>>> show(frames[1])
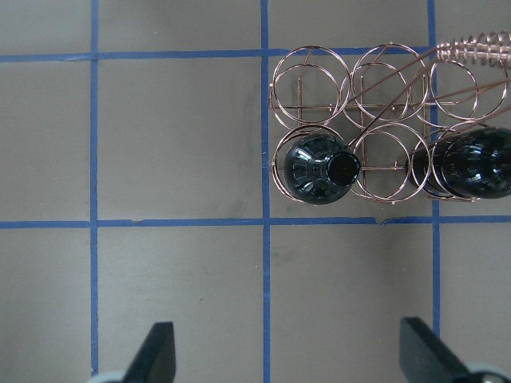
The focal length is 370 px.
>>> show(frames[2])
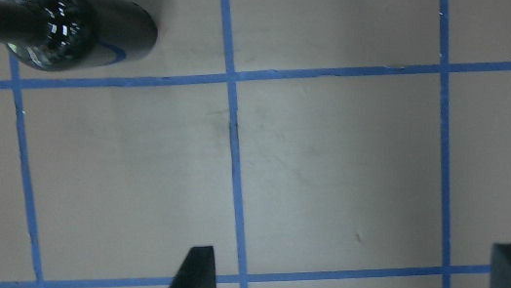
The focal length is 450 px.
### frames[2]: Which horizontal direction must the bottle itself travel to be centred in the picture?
right

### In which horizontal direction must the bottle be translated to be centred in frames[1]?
left

